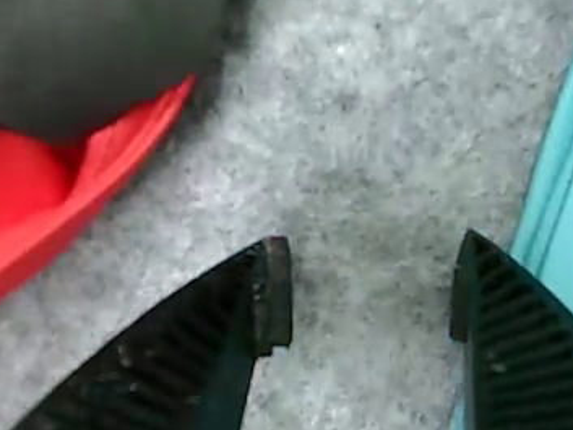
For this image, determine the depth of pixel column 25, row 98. 91 millimeters
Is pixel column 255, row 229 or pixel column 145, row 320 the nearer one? pixel column 145, row 320
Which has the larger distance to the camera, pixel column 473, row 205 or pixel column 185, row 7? pixel column 473, row 205
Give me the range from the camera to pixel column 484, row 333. 100 millimeters
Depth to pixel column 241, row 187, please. 128 millimeters
